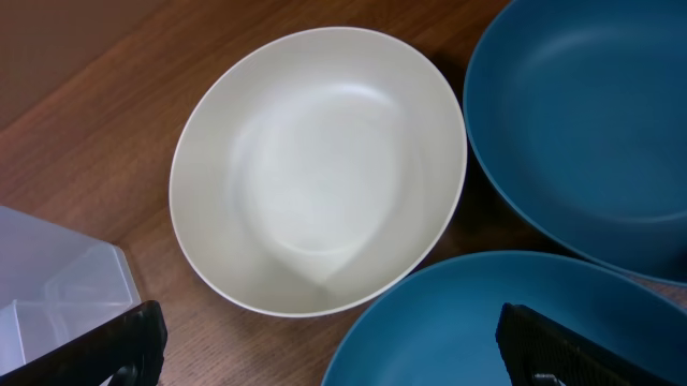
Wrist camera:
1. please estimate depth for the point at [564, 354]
The camera is 0.070 meters from the point at [564, 354].
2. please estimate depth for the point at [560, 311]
The camera is 0.192 meters from the point at [560, 311].
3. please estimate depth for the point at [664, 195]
The camera is 0.207 meters from the point at [664, 195].
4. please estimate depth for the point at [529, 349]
The camera is 0.081 meters from the point at [529, 349].
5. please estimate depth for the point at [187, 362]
The camera is 0.251 meters from the point at [187, 362].
